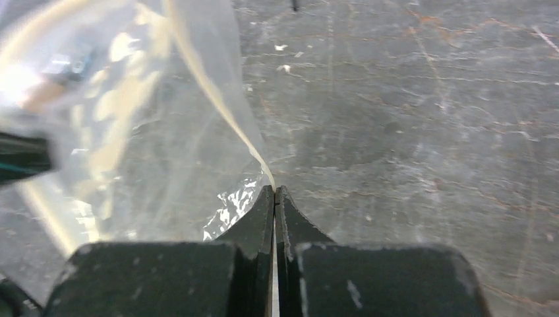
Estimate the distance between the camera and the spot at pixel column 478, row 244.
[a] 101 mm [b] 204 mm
b
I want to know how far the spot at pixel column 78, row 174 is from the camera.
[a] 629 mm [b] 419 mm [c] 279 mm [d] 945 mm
c
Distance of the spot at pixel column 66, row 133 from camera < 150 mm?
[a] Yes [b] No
b
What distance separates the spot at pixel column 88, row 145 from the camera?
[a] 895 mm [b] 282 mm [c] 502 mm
b
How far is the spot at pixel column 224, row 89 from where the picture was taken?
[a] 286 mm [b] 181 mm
a
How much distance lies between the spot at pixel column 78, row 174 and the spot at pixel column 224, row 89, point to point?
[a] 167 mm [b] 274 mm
a
